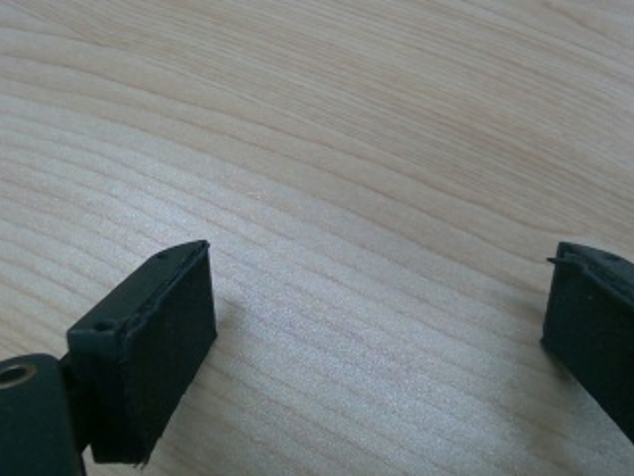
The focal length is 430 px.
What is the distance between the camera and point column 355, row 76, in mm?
About 141 millimetres
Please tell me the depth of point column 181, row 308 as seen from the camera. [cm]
About 7.5 centimetres
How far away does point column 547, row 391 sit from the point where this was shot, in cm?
About 9.2 centimetres
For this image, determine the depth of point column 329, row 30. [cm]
About 15.3 centimetres
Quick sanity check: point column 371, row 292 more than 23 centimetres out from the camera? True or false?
False
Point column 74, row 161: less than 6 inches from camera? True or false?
True
